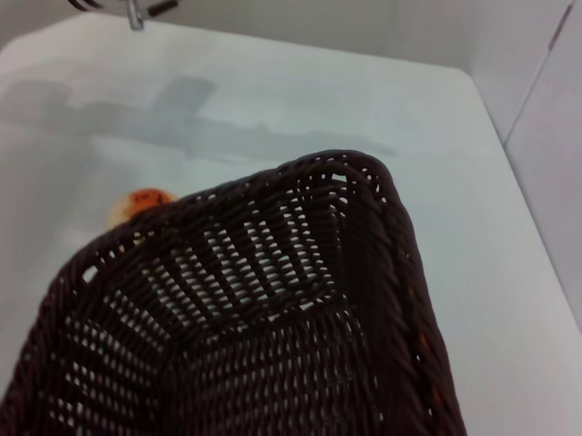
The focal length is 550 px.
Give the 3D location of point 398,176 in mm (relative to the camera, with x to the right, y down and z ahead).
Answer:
(110, -46, 596)

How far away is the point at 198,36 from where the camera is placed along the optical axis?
77.6 cm

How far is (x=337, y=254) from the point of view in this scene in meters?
0.406

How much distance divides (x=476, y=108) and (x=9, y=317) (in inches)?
23.36

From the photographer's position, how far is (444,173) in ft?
2.011

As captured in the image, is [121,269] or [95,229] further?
[95,229]

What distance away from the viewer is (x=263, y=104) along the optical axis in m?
0.671

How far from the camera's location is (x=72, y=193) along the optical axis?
1.681 feet

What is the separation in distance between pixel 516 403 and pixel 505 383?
17mm

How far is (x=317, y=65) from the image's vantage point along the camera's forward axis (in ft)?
2.500

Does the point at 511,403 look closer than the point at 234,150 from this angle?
Yes

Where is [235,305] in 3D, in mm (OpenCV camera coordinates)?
(-47, 65, 413)

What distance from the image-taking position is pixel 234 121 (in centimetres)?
63.4

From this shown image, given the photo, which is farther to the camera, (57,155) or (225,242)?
(57,155)

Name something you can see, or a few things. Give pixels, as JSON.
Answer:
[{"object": "basket", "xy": [400, 263]}]

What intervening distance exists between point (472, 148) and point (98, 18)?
533 mm

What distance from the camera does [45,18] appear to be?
0.732 m

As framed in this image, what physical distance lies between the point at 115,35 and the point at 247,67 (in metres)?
0.183
